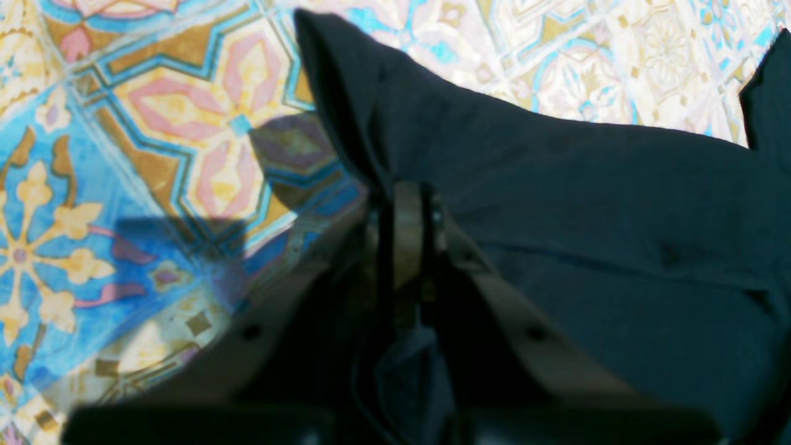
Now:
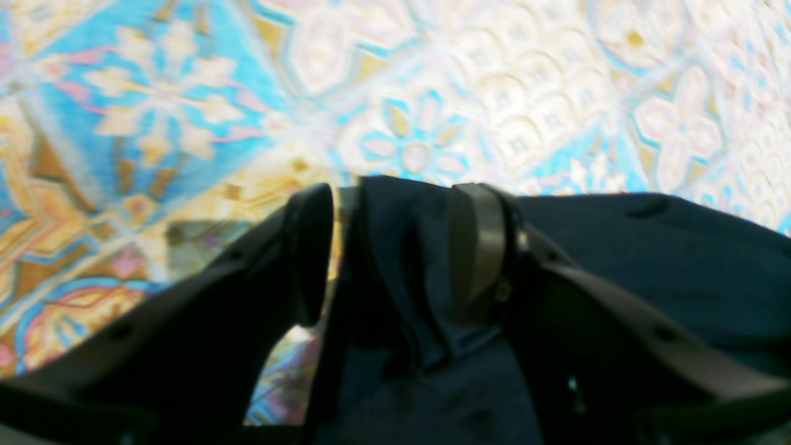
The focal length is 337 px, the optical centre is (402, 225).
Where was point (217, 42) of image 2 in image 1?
[82, 184]
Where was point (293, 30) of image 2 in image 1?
[189, 163]
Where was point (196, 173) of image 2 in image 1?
[59, 351]
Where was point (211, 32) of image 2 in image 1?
[75, 173]
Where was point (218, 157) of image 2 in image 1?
[84, 328]
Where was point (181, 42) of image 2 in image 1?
[41, 189]
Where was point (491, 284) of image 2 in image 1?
on the gripper
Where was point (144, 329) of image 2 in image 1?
on the gripper
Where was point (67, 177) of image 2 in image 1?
out of view
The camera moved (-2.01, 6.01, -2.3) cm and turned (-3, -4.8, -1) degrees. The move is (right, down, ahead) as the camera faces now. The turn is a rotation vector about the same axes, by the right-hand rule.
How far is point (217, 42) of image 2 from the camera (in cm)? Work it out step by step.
Match in image 1: (82, 184)
Lens distortion: small
Corrected for the turn = (82, 184) rotated by (3, 4.8, 1) degrees = (131, 165)
Parallax in y = 165 − 42 = 123 px
Pixels from centre = 165 − 225 = -60 px
Depth = (focal length × move down − pixels from centre × move ahead) / parallax = (337 × 6.01 − (-60) × (-2.3)) / 123 = (2025.37 − 138) / 123 = 1887.37 / 123 = 15.3 cm
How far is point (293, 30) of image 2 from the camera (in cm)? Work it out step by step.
Match in image 1: (189, 163)
Lens distortion: small
Corrected for the turn = (189, 163) rotated by (3, 4.8, 1) degrees = (226, 145)
Parallax in y = 145 − 30 = 115 px
Pixels from centre = 145 − 225 = -80 px
Depth = (focal length × move down − pixels from centre × move ahead) / parallax = (337 × 6.01 − (-80) × (-2.3)) / 115 = (2025.37 − 184) / 115 = 1841.37 / 115 = 16.0 cm
